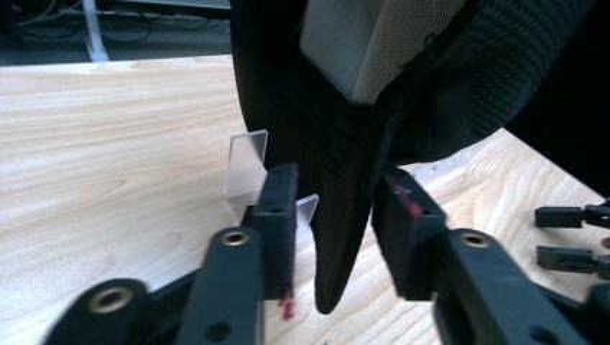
Point to the fabric, then give the depth in cm. Don't guess: give "skip" if it isn't shown.
(346, 216), 11 cm
Looking at this photo, what's the depth of the surface at (170, 128)? Measure in cm. Round it.
30 cm
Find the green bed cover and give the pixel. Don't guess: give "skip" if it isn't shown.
skip
